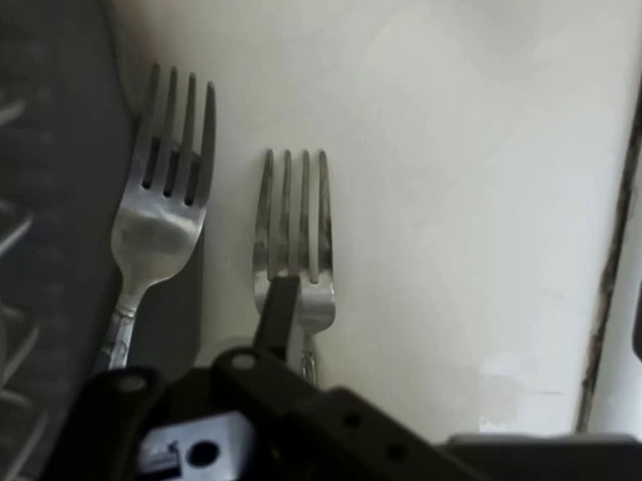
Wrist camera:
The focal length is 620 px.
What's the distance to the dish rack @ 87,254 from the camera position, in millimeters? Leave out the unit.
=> 199
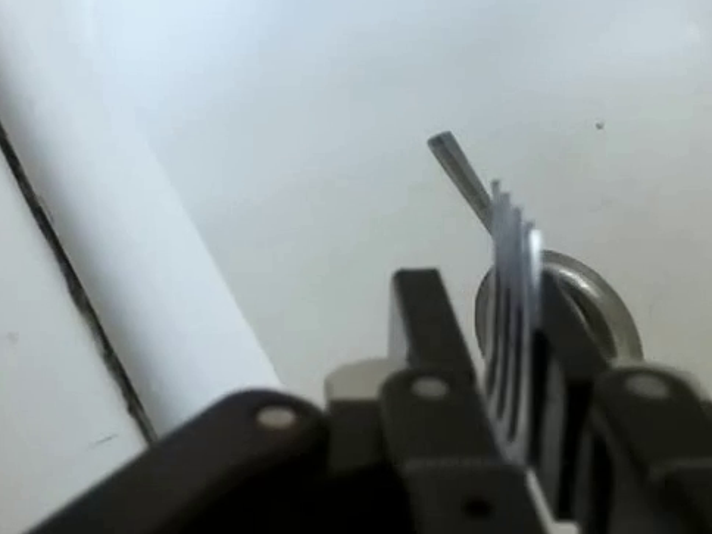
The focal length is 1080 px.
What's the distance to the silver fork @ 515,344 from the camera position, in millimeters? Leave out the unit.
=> 166
